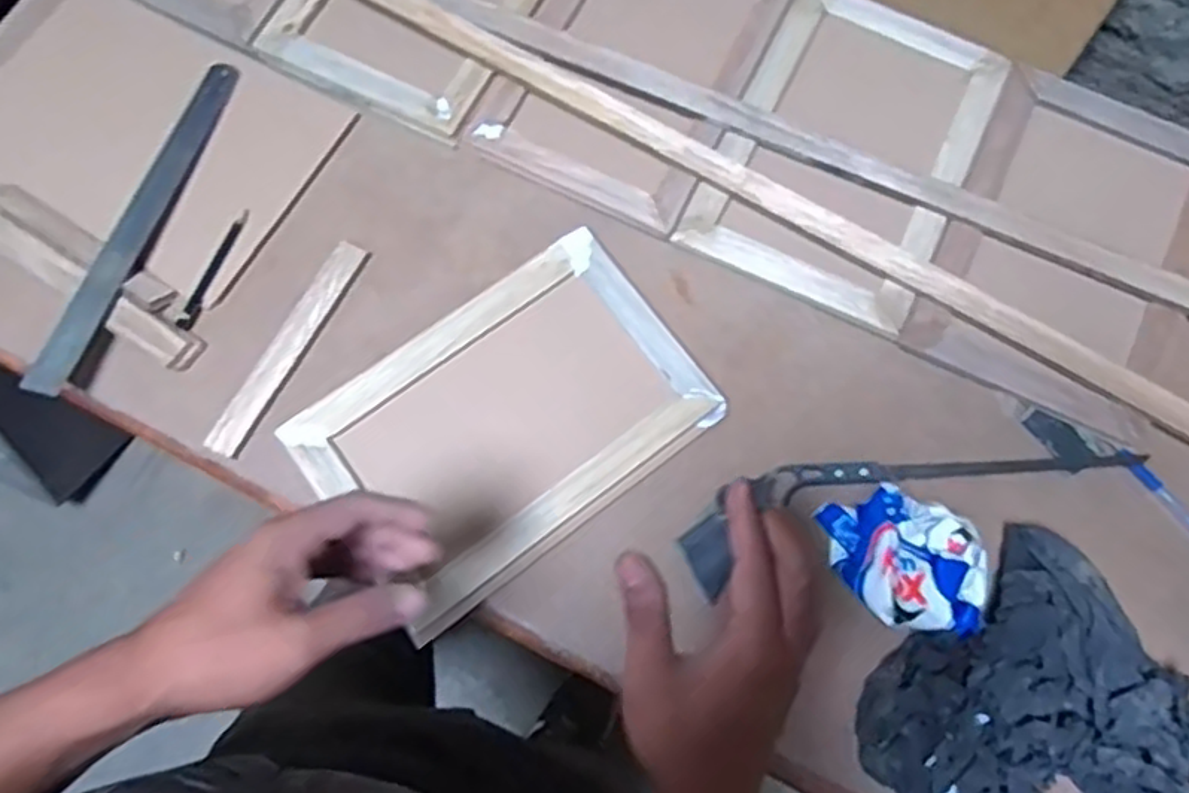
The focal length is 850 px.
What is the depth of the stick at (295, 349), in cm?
68.7
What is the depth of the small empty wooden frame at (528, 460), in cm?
68.2
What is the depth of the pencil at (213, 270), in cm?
70.4
